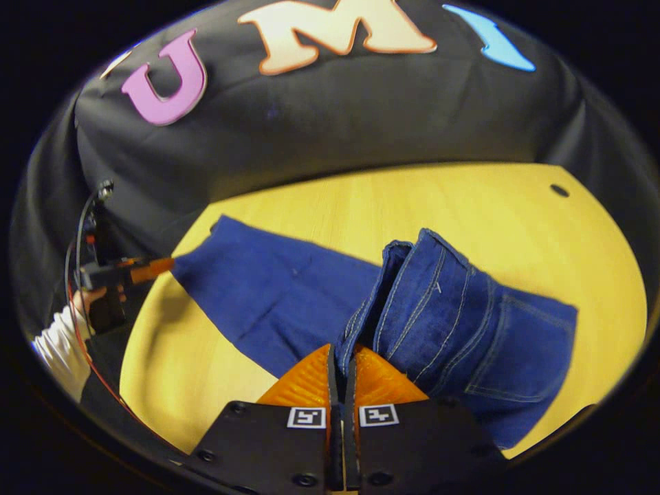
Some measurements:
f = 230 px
Measured from the camera, pixel x=474, y=116 sits behind pixel x=459, y=364 by 0.187 meters.
From the lens, pixel x=328, y=418 is about 0.053 meters away.
In this photo, of pixel x=229, y=287 and pixel x=502, y=351, the more distant one is pixel x=229, y=287.
The straight-line distance between pixel x=474, y=116 and pixel x=328, y=418 is 0.592 meters.
In this image, the depth of pixel x=178, y=133 is roughly 0.386 meters.
Pixel x=309, y=110 lies at roughly 0.385 meters from the camera.
The distance of pixel x=178, y=133 from pixel x=502, y=351 is about 0.750 meters.
